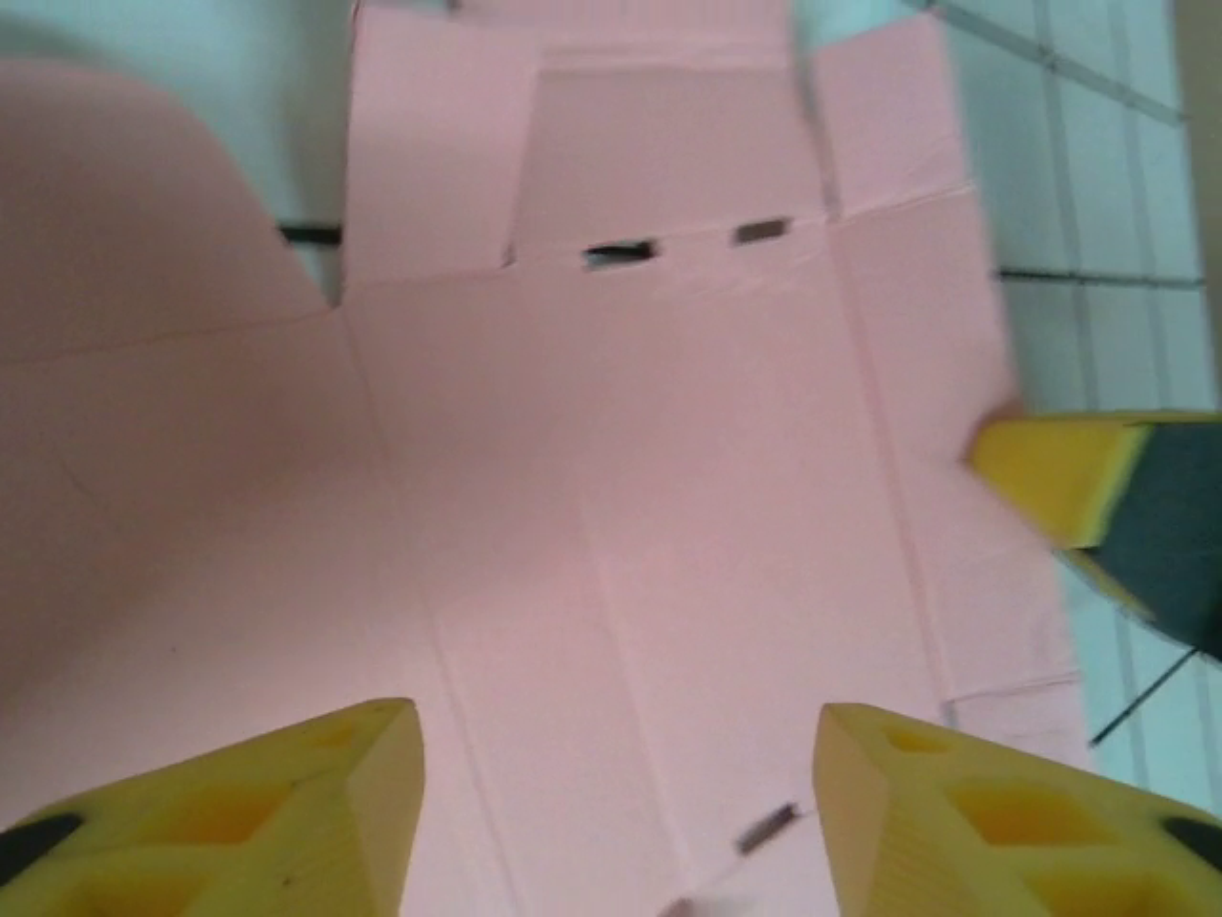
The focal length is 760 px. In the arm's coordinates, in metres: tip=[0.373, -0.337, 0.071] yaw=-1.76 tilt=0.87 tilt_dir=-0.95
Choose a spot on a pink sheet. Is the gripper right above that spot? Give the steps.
Pink sheet: pixel (631, 478)
Going straight down, the gripper lands at: (412, 678)
Offset right in the picture: about 0.050 m
Offset up in the picture: about 0.040 m
Picture right, in the arm's axes = (cos(yaw), sin(yaw)) = (cos(-1.76), sin(-1.76)) = (-0.188, -0.982)
Picture up, in the arm's axes = (-sin(yaw), cos(yaw)) = (0.982, -0.188)
Move = offset right * picture right + offset up * picture up = 0.050 * (-0.188, -0.982) + 0.040 * (0.982, -0.188) = (0.030, -0.057) m
New position = tip + move = (0.373, -0.337) + (0.030, -0.057) = (0.403, -0.394) m
Distance to move = sqrt(0.030^2 + (-0.057)^2) = 0.064 m
Lined up (within 0.02 m)? 0.064 >= 0.02, so no
